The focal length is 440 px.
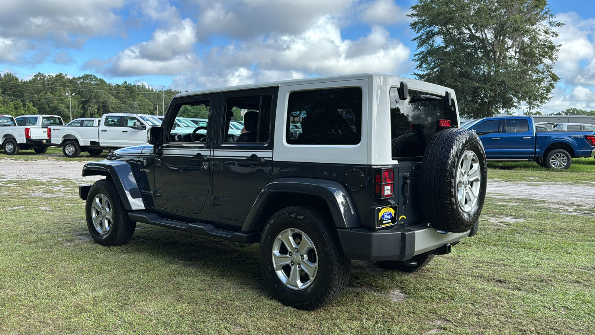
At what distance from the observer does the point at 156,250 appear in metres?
5.28

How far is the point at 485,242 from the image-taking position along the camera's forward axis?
219 inches

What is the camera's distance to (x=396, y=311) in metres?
3.51

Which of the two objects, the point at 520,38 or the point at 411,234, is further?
the point at 520,38

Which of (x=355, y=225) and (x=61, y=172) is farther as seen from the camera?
(x=61, y=172)

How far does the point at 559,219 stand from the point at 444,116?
401 cm

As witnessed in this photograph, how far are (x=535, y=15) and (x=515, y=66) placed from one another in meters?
4.38

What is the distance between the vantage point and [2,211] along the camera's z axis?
754cm

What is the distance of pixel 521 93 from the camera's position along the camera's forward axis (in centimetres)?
3184

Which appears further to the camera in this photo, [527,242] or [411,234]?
[527,242]

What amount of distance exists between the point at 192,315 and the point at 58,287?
144cm

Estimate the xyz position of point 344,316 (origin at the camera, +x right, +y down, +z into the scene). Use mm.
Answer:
(371, 1167, 3422)

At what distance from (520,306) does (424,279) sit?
90 centimetres

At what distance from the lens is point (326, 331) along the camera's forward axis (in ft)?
10.4

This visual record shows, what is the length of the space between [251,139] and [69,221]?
13.6 ft

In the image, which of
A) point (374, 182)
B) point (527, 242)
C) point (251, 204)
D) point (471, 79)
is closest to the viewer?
point (374, 182)

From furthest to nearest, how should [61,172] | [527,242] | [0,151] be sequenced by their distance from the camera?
1. [0,151]
2. [61,172]
3. [527,242]

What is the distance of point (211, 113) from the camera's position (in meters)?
4.56

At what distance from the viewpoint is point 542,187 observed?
10867mm

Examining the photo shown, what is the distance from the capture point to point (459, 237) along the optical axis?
4.01 metres

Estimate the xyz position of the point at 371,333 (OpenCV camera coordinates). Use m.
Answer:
(0.53, 1.18, 3.13)

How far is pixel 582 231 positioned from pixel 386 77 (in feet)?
14.8

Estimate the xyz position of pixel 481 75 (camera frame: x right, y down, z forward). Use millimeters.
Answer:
(13466, -6726, 32125)
